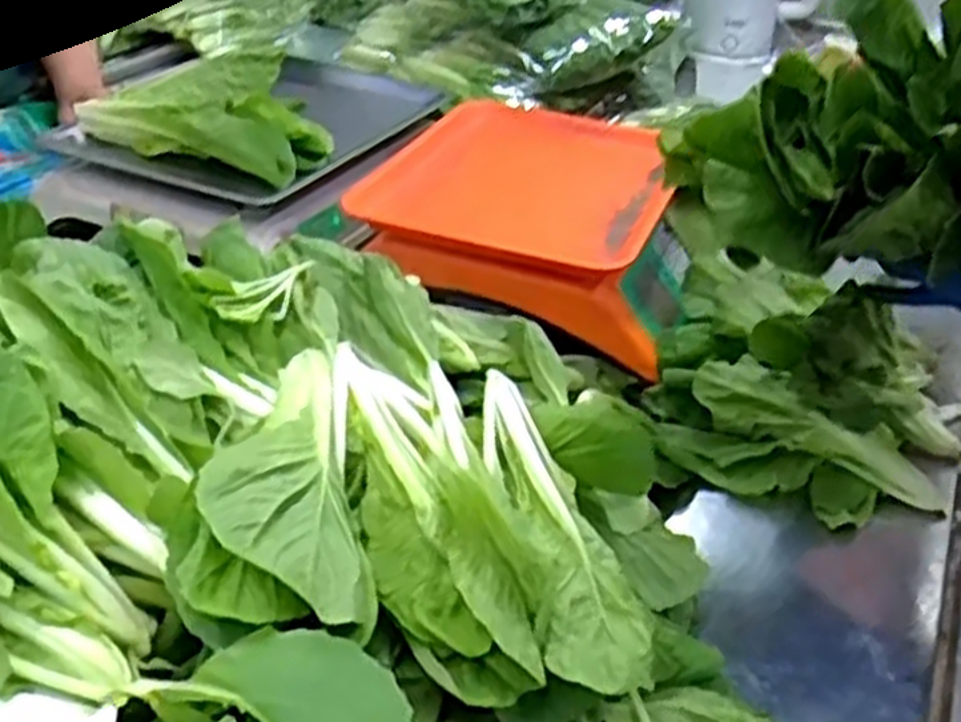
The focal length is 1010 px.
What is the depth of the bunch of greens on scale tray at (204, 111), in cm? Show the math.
Opposite edges: (76, 106), (321, 163)
Actual size: about 21.2 cm
Size in the image = sqrt((321 - 76)^2 + (163 - 106)^2) = 252 px
Depth = focal length * actual size / size in the image = 1010 * 21.2 / 252 = 85.0 cm
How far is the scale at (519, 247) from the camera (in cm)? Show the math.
Opposite edges: (358, 180), (672, 312)
Actual size: about 28.4 cm
Size in the image = sqrt((672 - 358)^2 + (312 - 180)^2) = 341 px
Depth = focal length * actual size / size in the image = 1010 * 28.4 / 341 = 84.1 cm
